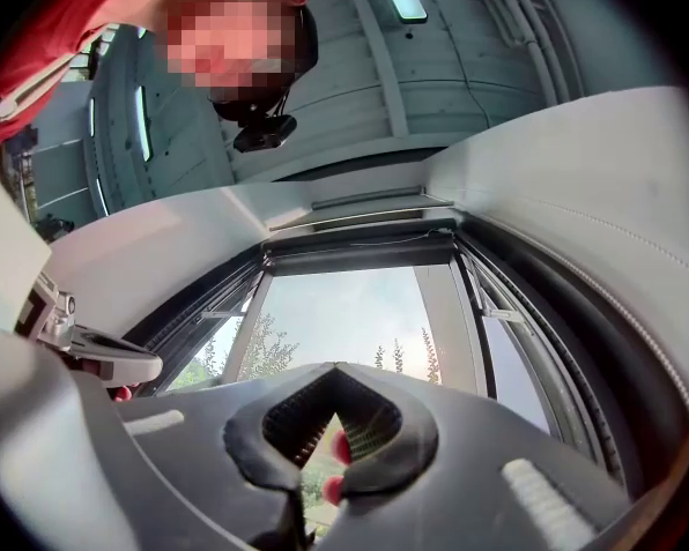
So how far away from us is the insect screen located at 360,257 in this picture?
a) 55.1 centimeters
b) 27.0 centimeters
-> a) 55.1 centimeters
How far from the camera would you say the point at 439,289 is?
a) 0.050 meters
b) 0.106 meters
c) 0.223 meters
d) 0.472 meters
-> d) 0.472 meters
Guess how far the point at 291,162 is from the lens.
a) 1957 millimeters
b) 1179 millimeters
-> b) 1179 millimeters
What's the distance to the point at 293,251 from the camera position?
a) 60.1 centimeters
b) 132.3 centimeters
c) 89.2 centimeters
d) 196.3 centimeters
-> a) 60.1 centimeters
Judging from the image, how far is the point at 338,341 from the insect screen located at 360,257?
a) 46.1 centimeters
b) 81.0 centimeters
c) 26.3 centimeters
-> c) 26.3 centimeters
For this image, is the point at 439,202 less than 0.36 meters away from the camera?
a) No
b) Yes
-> a) No
